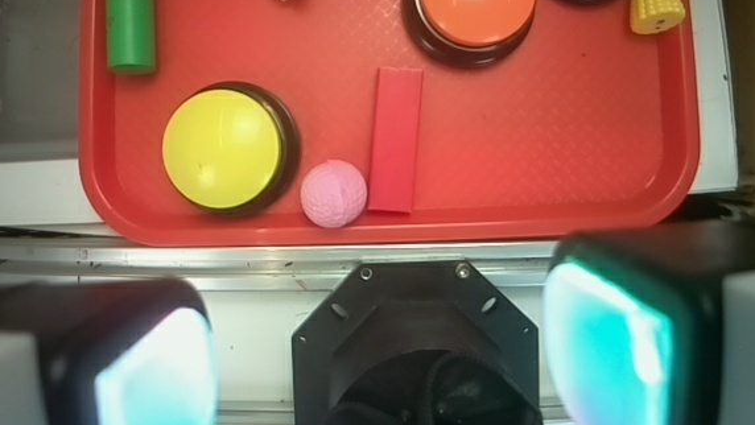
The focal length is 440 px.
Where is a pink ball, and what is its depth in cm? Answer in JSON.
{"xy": [335, 184], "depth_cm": 25.0}
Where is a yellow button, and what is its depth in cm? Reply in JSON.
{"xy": [221, 135], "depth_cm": 24.8}
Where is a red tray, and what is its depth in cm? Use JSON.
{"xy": [557, 140], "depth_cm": 28.2}
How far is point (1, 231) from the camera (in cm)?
28.1
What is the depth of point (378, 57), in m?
0.283
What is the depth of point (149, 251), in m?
0.270
